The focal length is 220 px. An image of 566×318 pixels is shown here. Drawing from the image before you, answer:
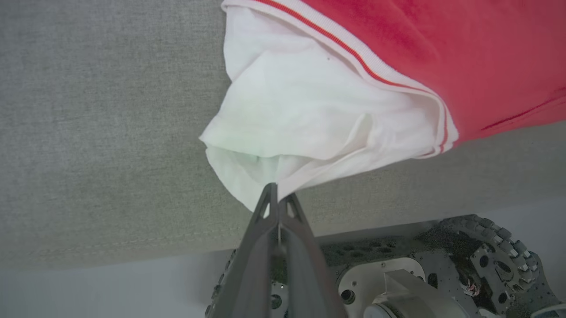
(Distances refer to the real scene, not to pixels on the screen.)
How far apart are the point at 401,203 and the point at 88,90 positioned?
25.8 centimetres

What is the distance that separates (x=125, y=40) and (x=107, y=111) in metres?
0.048

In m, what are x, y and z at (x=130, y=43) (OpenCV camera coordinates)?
(-0.098, -0.070, 0.137)

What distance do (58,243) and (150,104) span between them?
131mm

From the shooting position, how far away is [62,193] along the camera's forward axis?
147 mm

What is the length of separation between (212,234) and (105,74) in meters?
0.133

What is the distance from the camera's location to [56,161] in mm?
143

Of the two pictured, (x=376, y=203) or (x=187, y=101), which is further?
(x=376, y=203)

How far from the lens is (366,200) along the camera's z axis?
187 mm

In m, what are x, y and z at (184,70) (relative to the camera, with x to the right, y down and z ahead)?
(-0.064, -0.054, 0.141)

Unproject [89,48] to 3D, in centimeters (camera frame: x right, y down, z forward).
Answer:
(-12.6, -6.8, 13.6)

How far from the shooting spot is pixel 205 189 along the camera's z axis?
0.509 feet

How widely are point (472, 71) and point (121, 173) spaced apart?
262 mm

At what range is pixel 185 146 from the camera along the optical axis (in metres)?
0.148

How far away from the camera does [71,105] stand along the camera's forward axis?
139 millimetres

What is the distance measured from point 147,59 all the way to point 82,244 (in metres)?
0.145

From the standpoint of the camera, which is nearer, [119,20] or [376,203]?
[119,20]

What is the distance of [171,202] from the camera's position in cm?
15.4

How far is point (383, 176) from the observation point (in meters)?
0.185

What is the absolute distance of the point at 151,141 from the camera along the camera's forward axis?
145 mm
